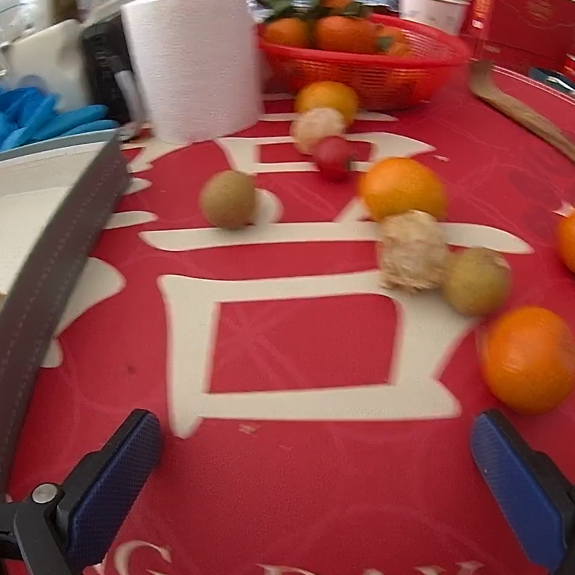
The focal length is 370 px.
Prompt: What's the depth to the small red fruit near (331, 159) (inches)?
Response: 7 in.

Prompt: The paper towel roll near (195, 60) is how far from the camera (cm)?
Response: I'd estimate 17 cm.

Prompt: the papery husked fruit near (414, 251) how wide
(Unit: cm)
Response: 3 cm wide.

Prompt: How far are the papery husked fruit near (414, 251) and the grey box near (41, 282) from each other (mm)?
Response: About 145 mm, straight-line.

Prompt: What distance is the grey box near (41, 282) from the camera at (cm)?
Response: The camera is 12 cm from the grey box near (41, 282).

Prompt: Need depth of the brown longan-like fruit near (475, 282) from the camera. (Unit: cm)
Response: Roughly 12 cm.

